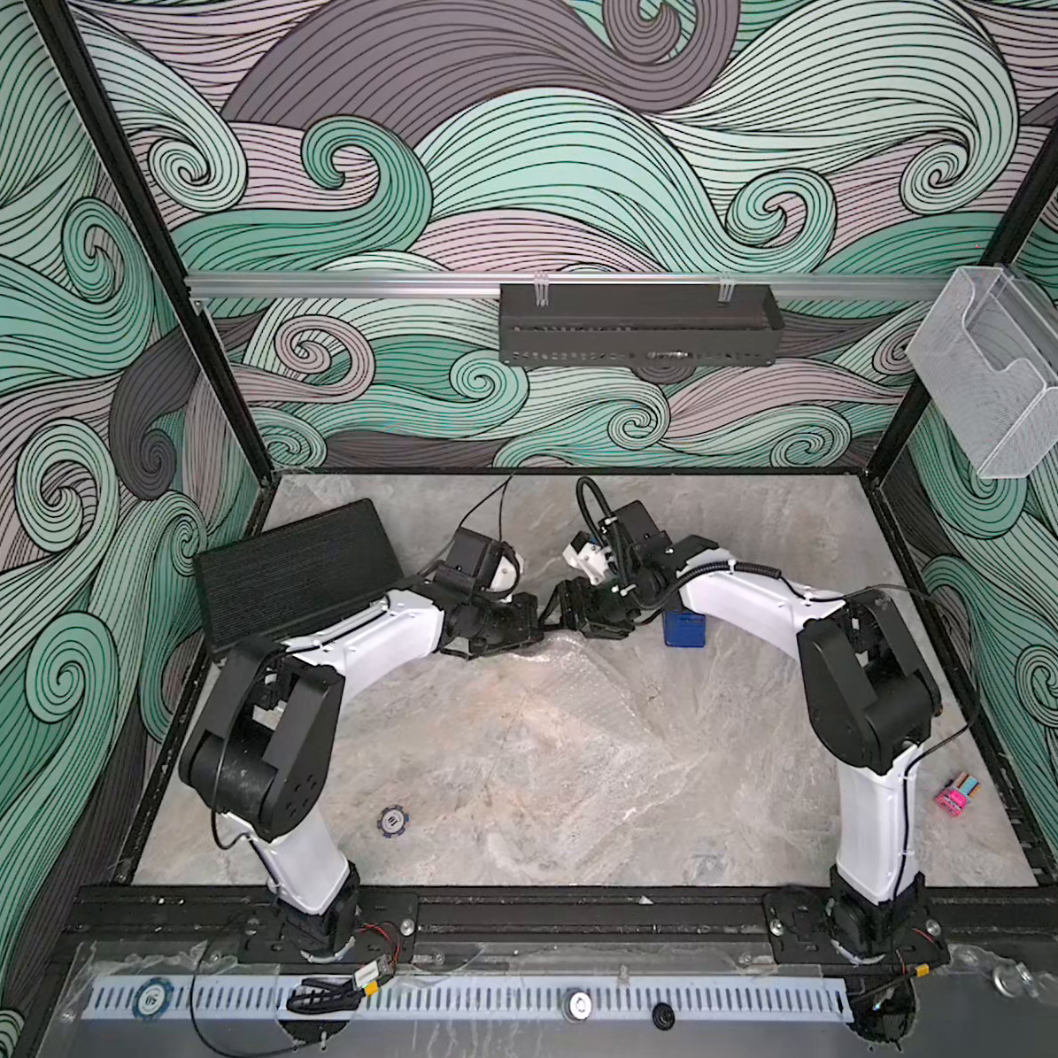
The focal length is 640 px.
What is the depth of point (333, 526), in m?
1.078
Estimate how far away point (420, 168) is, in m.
0.865
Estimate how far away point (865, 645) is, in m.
0.579
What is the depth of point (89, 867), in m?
0.797
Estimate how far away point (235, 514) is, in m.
1.179
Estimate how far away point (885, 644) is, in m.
0.538
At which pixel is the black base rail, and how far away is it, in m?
(240, 918), 0.747 m
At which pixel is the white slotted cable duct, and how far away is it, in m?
(102, 1000), 0.706 m
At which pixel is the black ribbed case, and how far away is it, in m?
(251, 591), 0.996 m
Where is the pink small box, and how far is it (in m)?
(953, 798), 0.821 m
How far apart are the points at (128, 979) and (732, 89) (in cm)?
125.9
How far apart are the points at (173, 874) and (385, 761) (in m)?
0.277
